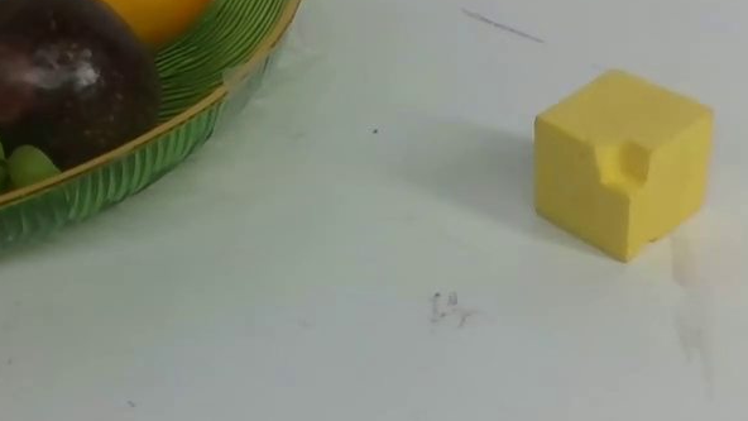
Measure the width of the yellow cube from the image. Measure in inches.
Looks like 2.0 inches.
